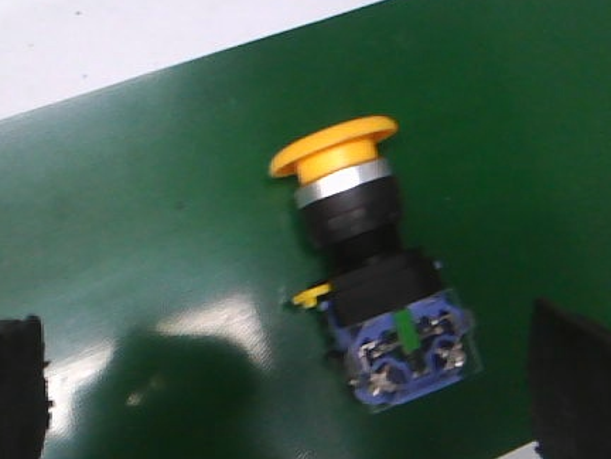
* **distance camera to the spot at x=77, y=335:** 20.5 centimeters
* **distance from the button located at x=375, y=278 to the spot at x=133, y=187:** 8.1 centimeters
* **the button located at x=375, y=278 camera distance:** 19.2 centimeters
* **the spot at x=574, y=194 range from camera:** 23.7 centimeters
